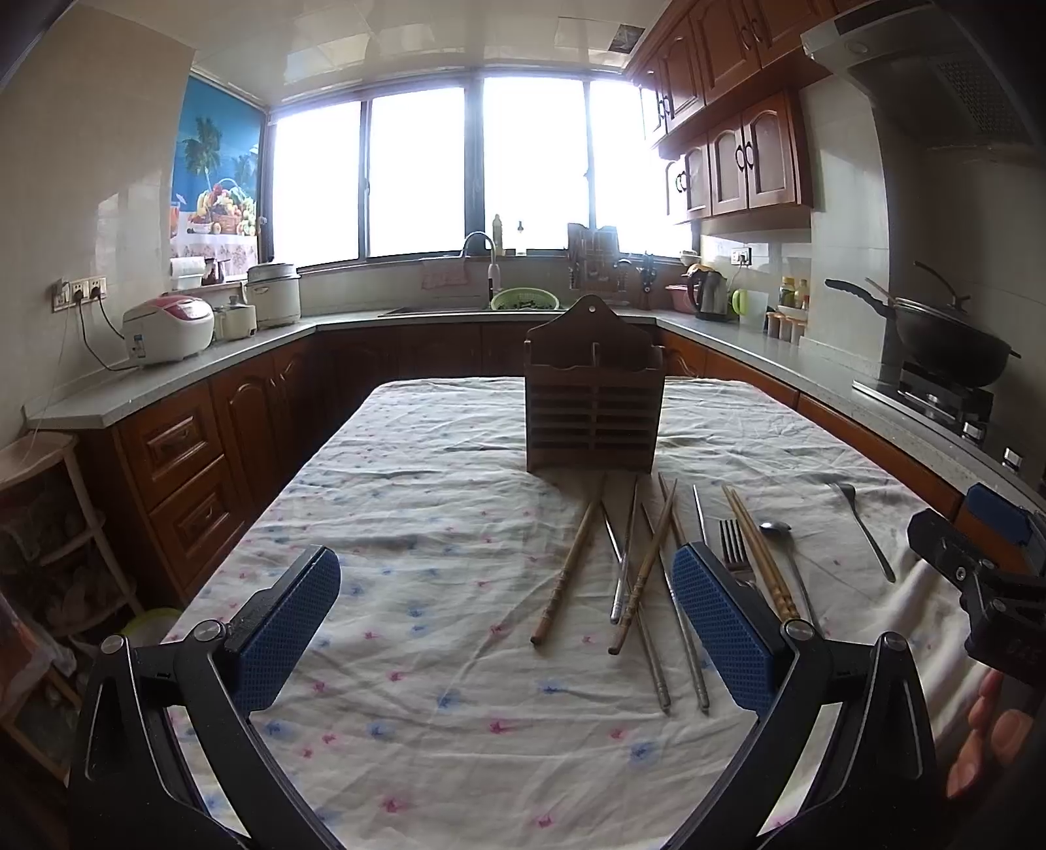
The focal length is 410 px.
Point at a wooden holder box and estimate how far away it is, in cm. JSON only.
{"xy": [593, 373], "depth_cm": 39.6}
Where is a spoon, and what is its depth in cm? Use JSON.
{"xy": [775, 529], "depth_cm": 30.1}
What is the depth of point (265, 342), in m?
1.192
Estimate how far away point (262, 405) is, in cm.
119.9
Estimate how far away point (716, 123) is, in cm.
112.8
